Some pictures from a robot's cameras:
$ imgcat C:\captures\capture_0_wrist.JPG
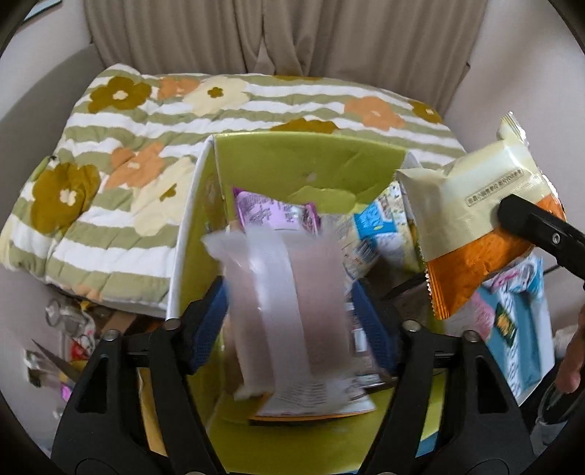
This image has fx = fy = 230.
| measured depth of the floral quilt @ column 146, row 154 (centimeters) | 60 |
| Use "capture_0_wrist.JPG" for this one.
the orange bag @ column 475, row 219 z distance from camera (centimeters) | 9 |
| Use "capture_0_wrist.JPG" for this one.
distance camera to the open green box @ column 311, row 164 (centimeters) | 27 |
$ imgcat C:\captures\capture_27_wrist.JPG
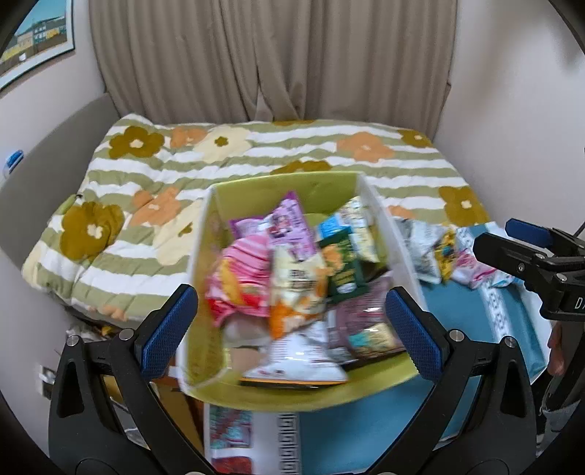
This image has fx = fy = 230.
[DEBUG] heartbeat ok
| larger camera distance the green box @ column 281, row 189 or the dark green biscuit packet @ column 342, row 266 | green box |
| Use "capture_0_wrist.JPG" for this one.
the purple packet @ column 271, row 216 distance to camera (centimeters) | 22 |
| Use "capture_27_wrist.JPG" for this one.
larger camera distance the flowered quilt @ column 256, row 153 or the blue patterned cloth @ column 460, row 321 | flowered quilt |
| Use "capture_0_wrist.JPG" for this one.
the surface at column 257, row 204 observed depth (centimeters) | 23 |
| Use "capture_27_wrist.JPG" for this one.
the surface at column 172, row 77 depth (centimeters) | 97 |
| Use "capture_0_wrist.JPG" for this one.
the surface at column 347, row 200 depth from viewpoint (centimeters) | 32 |
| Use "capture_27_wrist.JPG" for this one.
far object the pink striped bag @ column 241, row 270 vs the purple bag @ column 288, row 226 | purple bag |
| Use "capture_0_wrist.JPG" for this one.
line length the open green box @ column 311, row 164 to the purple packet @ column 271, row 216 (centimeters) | 10 |
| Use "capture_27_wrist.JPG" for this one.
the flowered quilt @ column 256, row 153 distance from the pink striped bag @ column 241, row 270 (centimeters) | 81 |
